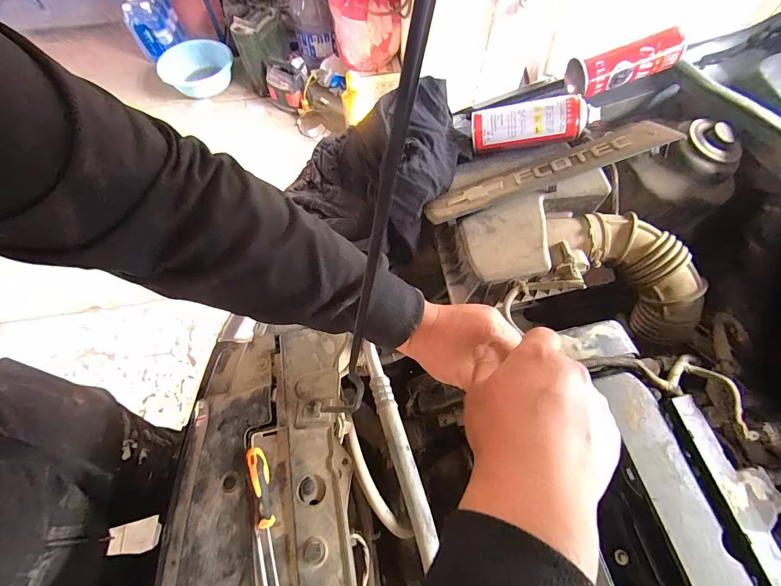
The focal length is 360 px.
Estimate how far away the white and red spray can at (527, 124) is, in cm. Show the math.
Endpoints: (470, 132), (600, 112)
Physical size ≈ 20.6 cm
Apparent size = √((600 - 470)² + (132 - 112)²) = 132 px
Depth = focal length × physical size / apparent size = 360 × 20.6 / 132 = 56.2 cm
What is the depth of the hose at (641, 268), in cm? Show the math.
Endpoints: (564, 218), (685, 343)
Physical size ≈ 25.8 cm
Apparent size = √((685 - 564)² + (343 - 218)²) = 174 px
Depth = focal length × physical size / apparent size = 360 × 25.8 / 174 = 53.4 cm
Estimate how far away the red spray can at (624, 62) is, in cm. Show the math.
Endpoints: (564, 83), (685, 45)
Physical size ≈ 20.1 cm
Apparent size = √((685 - 564)² + (83 - 45)²) = 127 px
Depth = focal length × physical size / apparent size = 360 × 20.1 / 127 = 57.0 cm
